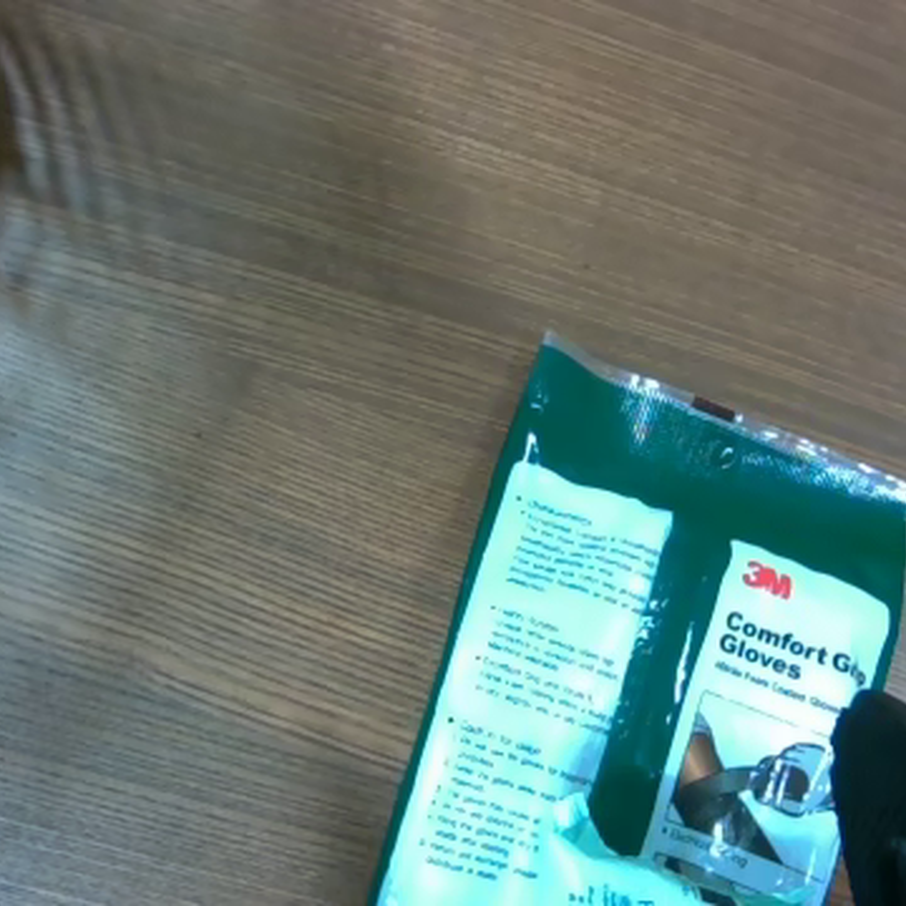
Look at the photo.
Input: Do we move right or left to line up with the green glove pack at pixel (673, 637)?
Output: right
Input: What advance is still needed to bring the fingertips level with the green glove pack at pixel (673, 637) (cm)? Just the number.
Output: 12.0
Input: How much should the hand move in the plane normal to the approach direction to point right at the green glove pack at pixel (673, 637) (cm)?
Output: 7.7 to the right, 8.1 down
